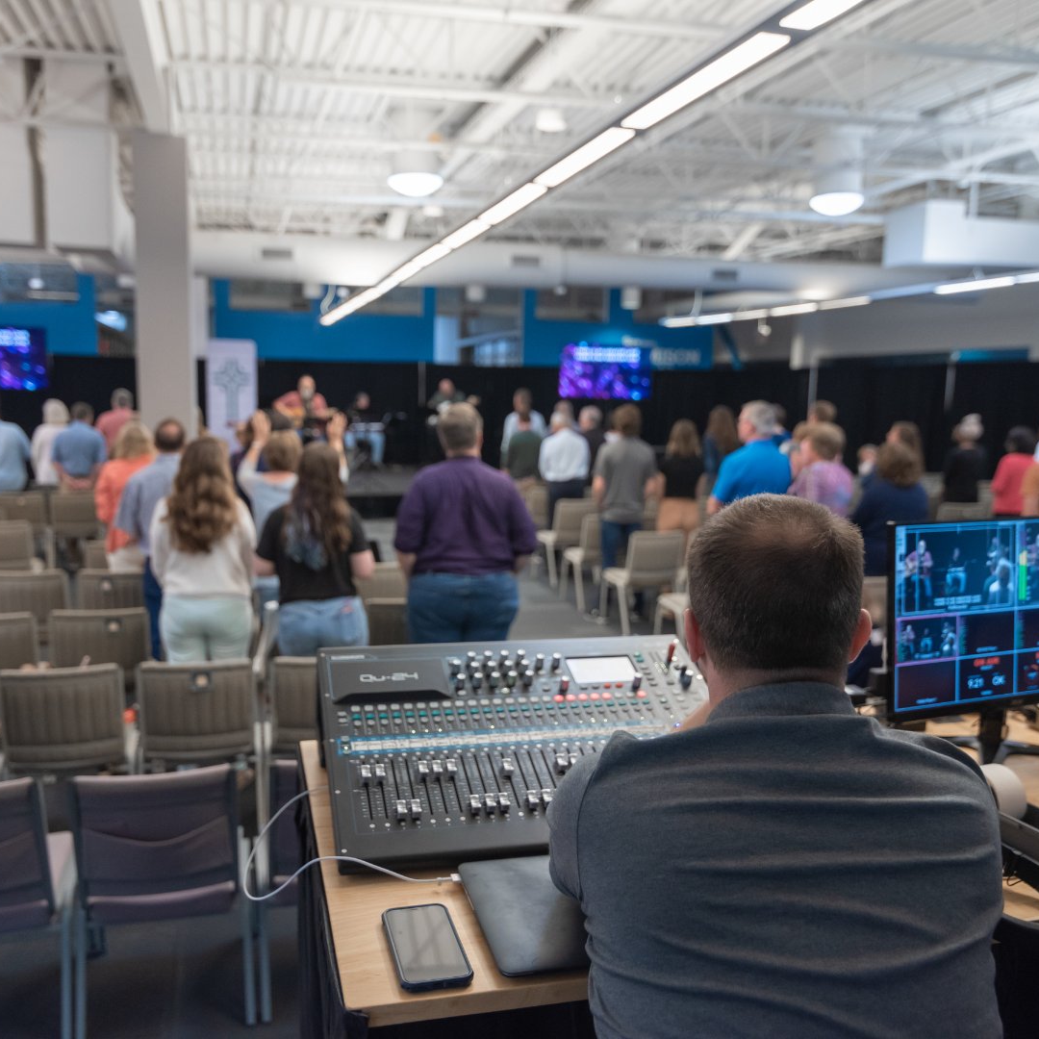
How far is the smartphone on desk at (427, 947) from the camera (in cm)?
117.3
